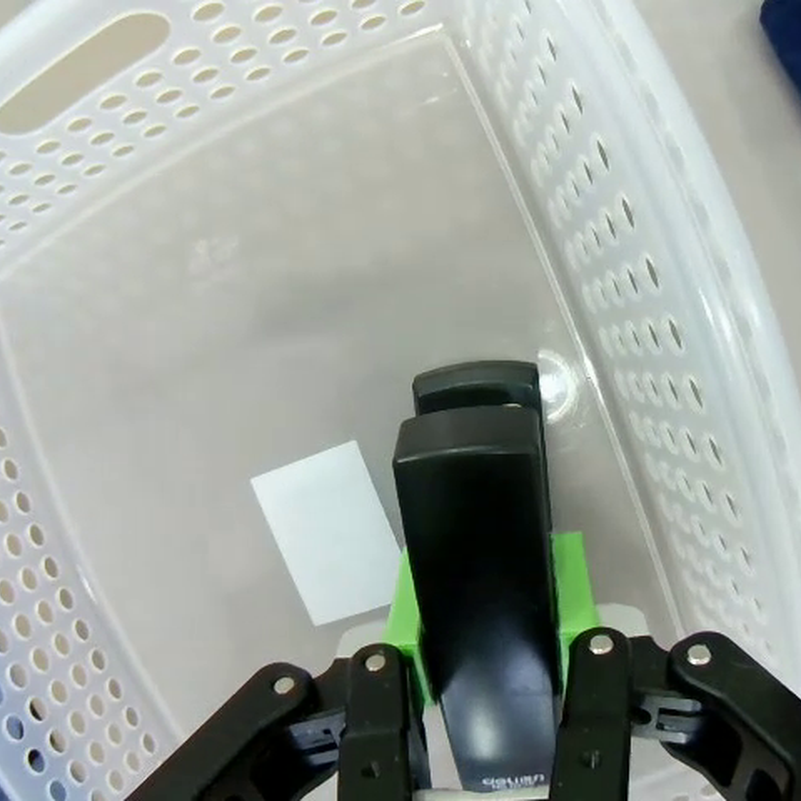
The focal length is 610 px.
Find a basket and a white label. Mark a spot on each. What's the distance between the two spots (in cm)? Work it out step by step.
Basket: at (194, 266), depth ≈ 16.9 cm
White label: at (324, 513), depth ≈ 17.5 cm
Difference in the image plane ≈ 8.4 cm
Depth difference = 17.5 - 16.9 = 0.6 cm
Total distance = √(difference in the image plane² + depth difference²) = √(8.4² + 0.6²) = 8.4 cm
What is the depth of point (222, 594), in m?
0.179
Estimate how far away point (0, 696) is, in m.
0.125
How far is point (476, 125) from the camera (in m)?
0.162
